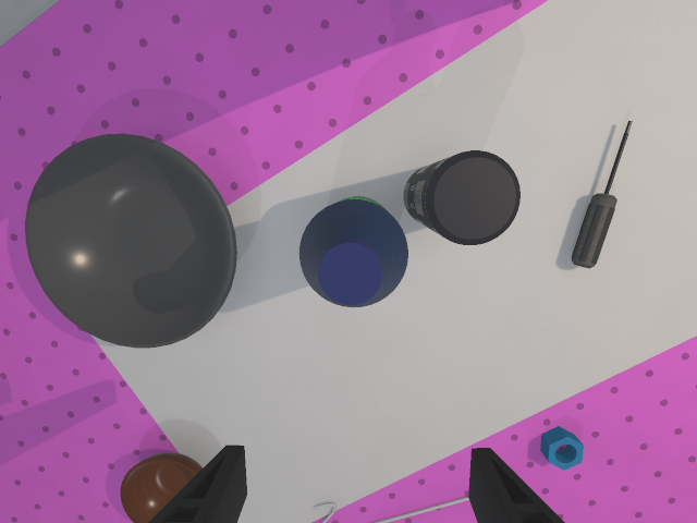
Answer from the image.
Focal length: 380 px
What depth does the camera see point (31, 92) at in cm? Number only. Answer: 34.0
The bottle at (353, 259) or the nut at (565, 454), which one's closer? Answer: bottle
Report the depth value at the can at (464, 197). (Unit: cm) Number only. Answer: 21.0
